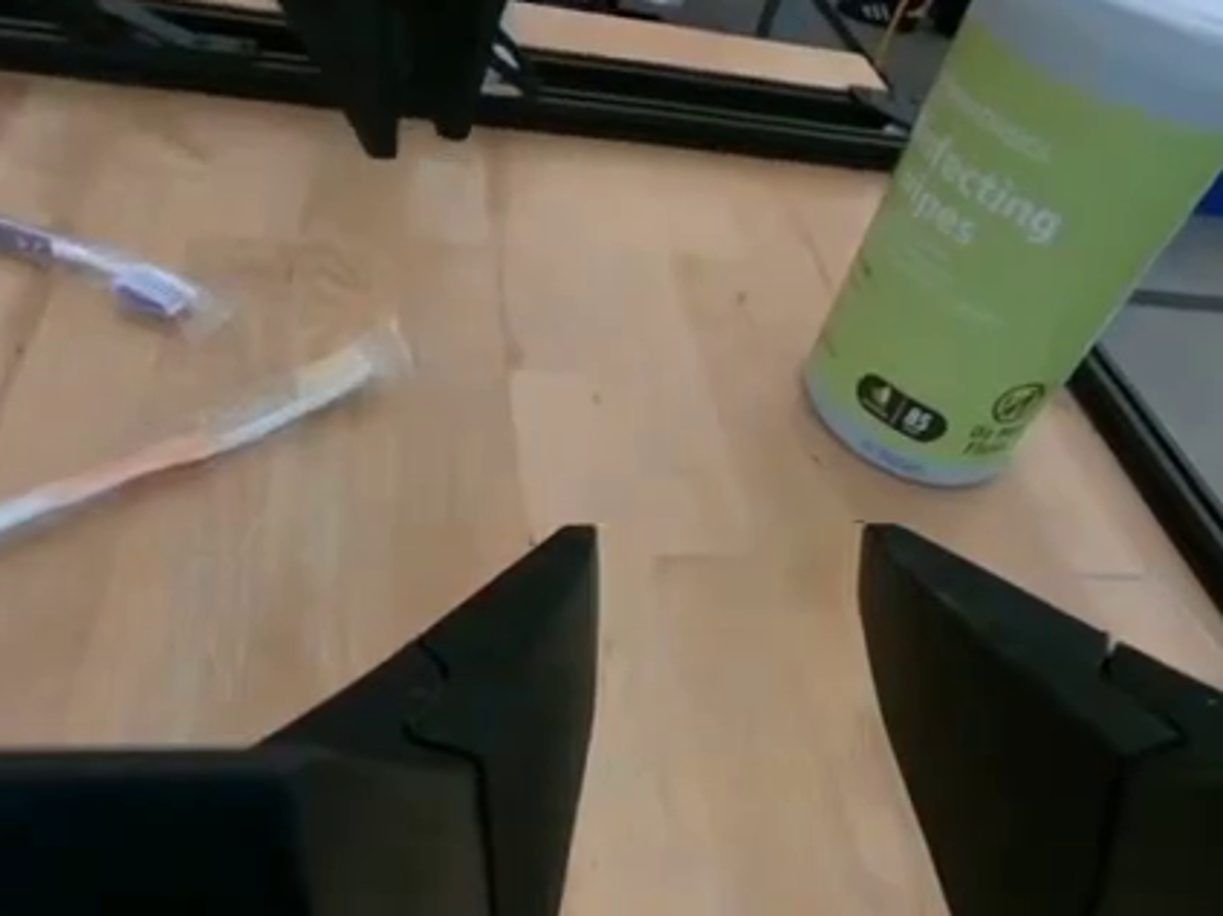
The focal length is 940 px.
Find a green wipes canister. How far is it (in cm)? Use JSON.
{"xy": [1053, 195], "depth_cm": 31.9}
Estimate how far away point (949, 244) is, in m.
0.351
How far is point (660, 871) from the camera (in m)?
0.277
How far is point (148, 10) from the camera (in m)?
0.515
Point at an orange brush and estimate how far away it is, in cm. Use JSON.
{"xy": [114, 475], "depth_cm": 32.5}
